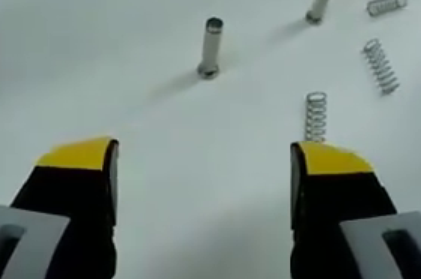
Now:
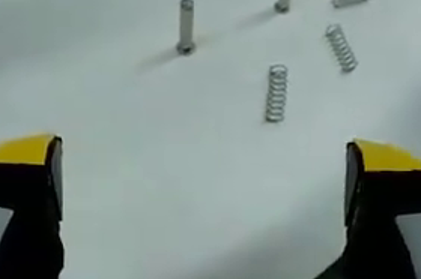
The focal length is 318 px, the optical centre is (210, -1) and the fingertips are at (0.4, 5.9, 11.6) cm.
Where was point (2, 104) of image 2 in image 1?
[0, 133]
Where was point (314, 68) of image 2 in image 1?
[353, 90]
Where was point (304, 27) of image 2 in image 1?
[338, 41]
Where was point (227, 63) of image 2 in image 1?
[256, 87]
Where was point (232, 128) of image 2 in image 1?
[266, 162]
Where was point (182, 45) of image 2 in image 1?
[205, 68]
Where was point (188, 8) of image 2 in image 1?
[216, 30]
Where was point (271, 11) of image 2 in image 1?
[302, 22]
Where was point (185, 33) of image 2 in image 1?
[209, 56]
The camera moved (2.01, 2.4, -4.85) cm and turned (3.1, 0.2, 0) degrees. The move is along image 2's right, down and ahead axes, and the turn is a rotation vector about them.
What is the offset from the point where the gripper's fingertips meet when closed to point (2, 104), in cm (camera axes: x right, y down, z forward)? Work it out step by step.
Same point in image 1: (0, 133)
Lens distortion: too large to triangulate
Estimated depth ≈ 22.6 cm
Right of the camera ≈ -18.4 cm
Down from the camera ≈ 9.3 cm
From the fingertips = (right, down, depth) − fingertips = (-18.4, 9.3, 22.6) − (0.4, 5.9, 11.6) = (-18.8, 3.4, 11.0) cm
Between the fingers? no
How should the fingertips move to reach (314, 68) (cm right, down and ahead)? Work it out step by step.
Same point in image 1: (353, 90)
Lens distortion: too large to triangulate
Estimated depth ≈ 28.4 cm
Right of the camera ≈ 9.8 cm
Down from the camera ≈ 6.5 cm
From the fingertips = (right, down, depth) − fingertips = (9.8, 6.5, 28.4) − (0.4, 5.9, 11.6) = (9.4, 0.6, 16.8) cm
Between the fingers? no
